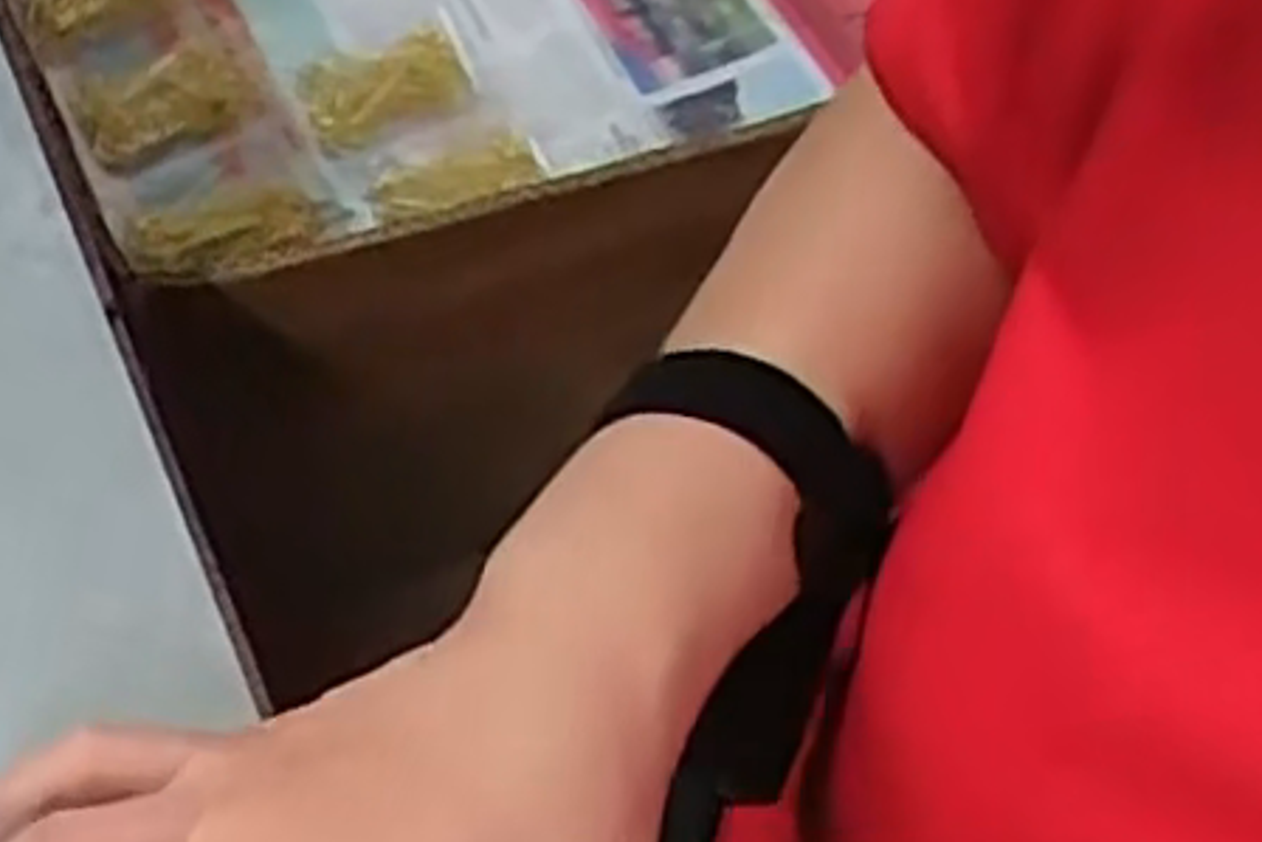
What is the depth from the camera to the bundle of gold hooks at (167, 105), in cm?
72.6
